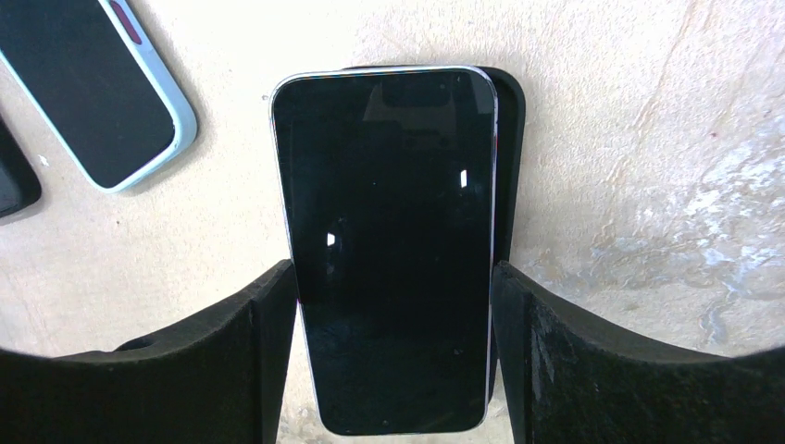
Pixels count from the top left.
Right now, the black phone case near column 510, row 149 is 6.0 cm from the gripper tips.
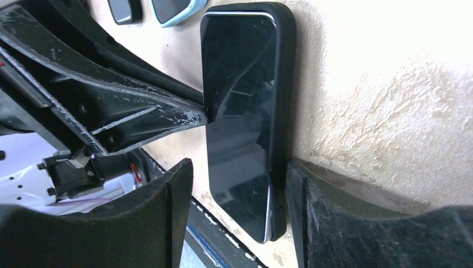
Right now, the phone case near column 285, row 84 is 5.6 cm from the gripper tips.
